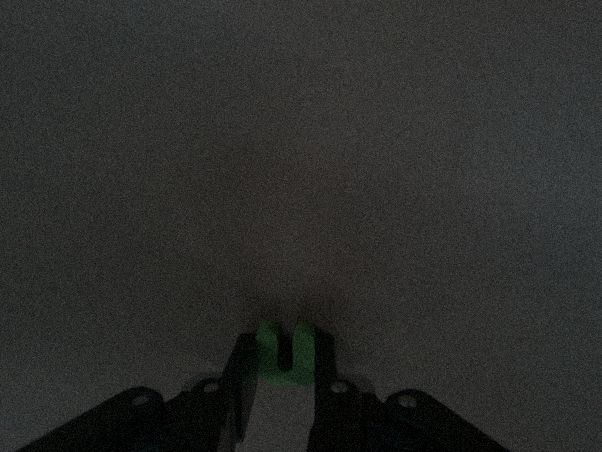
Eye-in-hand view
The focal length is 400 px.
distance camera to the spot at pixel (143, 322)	16.0 centimeters
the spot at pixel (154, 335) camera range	16.1 centimeters
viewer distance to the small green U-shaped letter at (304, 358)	14.8 centimeters
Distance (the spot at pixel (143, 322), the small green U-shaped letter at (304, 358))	6.6 centimeters
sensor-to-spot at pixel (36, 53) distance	13.7 centimeters
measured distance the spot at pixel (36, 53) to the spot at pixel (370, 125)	11.7 centimeters
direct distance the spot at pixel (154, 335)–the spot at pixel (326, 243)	8.0 centimeters
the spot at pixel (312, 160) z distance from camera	13.8 centimeters
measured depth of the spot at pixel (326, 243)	14.6 centimeters
